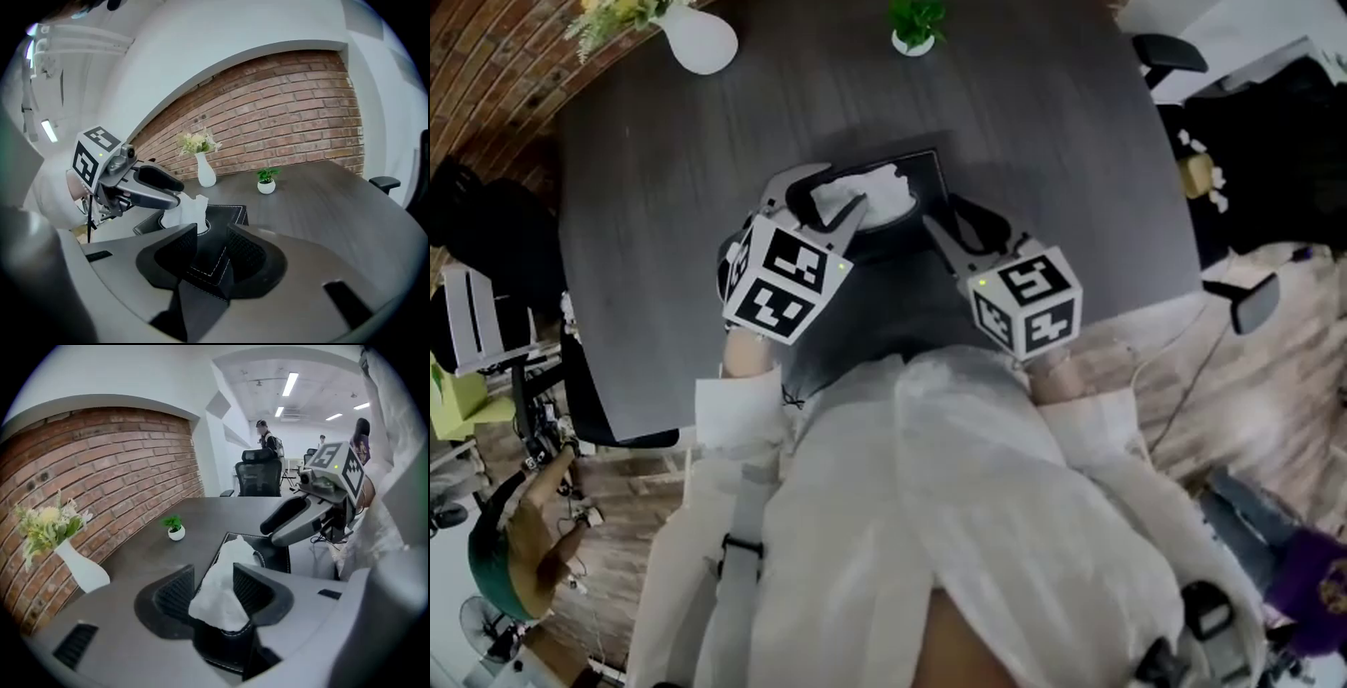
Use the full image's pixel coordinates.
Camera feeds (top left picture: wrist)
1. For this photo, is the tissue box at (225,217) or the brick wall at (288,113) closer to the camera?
Comparing the tissue box at (225,217) and the brick wall at (288,113), the smaller distance from the camera belongs to the tissue box.
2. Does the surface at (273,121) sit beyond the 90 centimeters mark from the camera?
nope
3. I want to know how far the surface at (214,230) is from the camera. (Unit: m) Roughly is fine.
The surface at (214,230) has a depth from the camera of 0.13 meters.
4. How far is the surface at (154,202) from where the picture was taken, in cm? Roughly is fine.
Seen from the camera, the surface at (154,202) lies at a depth of 15 centimeters.
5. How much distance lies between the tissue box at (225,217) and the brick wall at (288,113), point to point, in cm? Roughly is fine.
A string stretched from the tissue box at (225,217) to the brick wall at (288,113) would measure 65 centimeters.
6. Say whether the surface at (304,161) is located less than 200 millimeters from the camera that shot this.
nope
